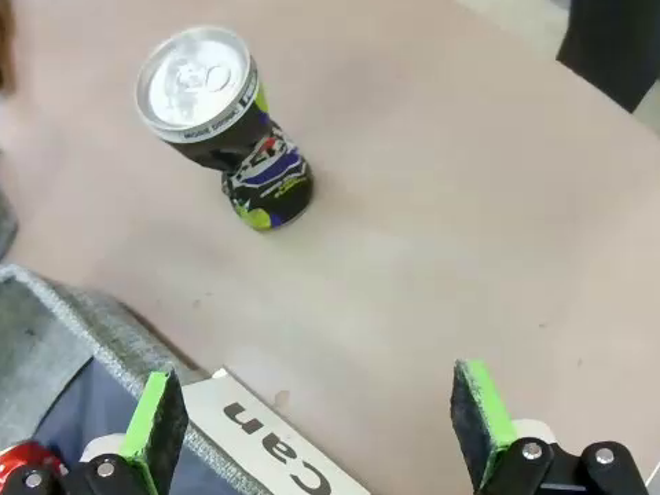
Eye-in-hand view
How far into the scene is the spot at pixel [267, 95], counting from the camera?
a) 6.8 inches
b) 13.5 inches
b
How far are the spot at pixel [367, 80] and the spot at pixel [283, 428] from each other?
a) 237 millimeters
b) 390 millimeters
a
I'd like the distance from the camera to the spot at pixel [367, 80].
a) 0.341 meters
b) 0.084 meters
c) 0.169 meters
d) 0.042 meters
a
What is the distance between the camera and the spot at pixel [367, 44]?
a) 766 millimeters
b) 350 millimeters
b
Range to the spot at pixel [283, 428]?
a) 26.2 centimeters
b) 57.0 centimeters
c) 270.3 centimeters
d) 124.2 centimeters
a
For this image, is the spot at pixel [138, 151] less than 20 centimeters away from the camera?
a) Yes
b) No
b
